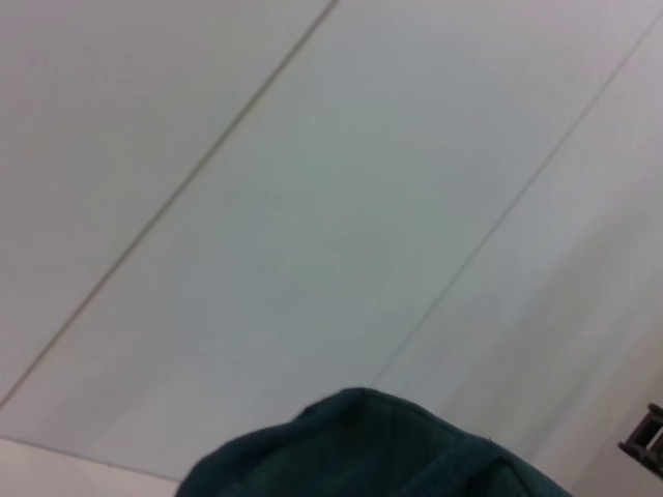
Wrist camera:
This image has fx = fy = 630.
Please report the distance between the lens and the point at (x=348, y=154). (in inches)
20.6 in
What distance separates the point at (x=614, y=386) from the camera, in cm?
133.1 cm
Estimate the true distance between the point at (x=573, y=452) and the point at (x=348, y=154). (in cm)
109.9 cm
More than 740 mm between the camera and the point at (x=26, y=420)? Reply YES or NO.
NO
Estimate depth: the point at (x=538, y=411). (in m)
1.101 m
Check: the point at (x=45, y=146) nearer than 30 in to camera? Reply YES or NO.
YES
